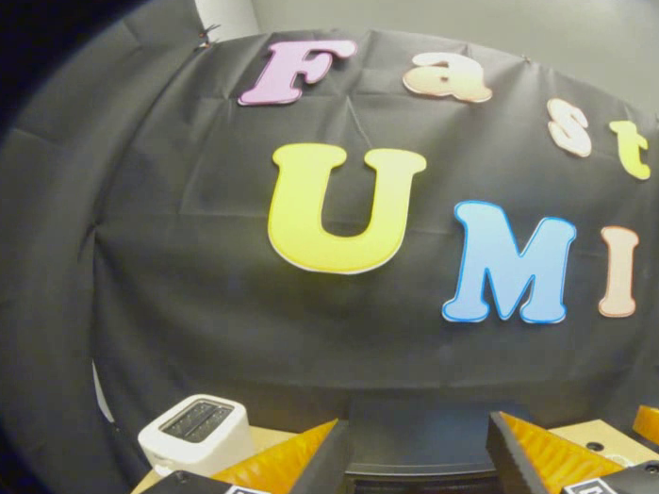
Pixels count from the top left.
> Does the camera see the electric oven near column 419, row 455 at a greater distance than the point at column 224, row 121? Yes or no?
no
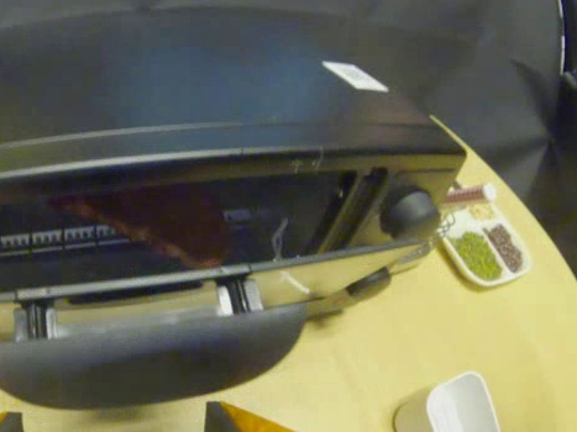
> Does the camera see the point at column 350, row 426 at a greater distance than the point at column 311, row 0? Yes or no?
no
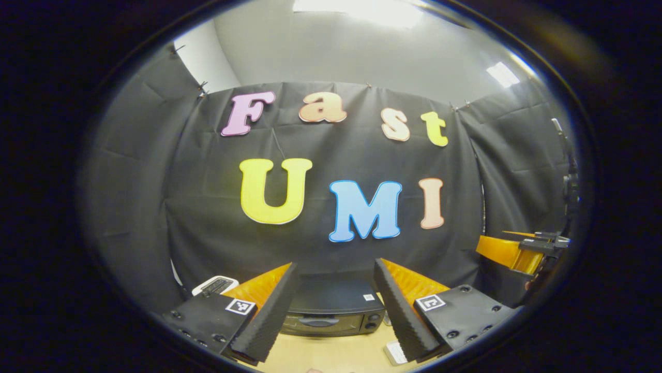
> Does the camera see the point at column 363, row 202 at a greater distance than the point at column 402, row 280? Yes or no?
yes
